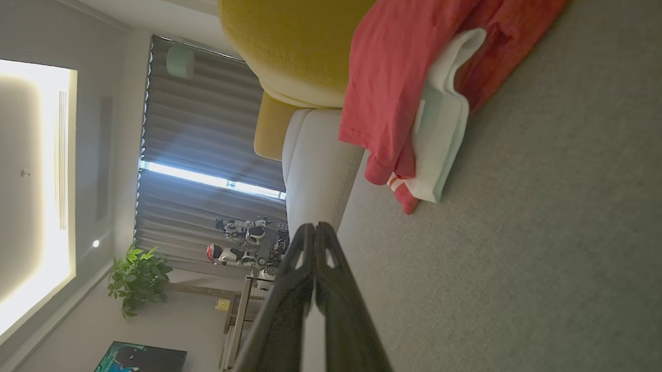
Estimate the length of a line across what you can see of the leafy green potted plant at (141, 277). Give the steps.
Physical span ≈ 72.3 cm
Opposite edges: (114, 297), (166, 260)
Span in pixels = sqrt((166 - 114)^2 + (297 - 260)^2) = 64 px
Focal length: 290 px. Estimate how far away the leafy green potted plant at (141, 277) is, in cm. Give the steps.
Distance = focal length * physical span / span in pixels = 290 * 72.3 / 64 = 327.6 cm
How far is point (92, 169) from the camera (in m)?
3.19
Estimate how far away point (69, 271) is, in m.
3.01
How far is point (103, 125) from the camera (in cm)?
322.4
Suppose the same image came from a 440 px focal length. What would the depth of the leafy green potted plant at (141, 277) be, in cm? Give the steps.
Distance = focal length * physical span / span in pixels = 440 * 72.3 / 64 = 497.1 cm
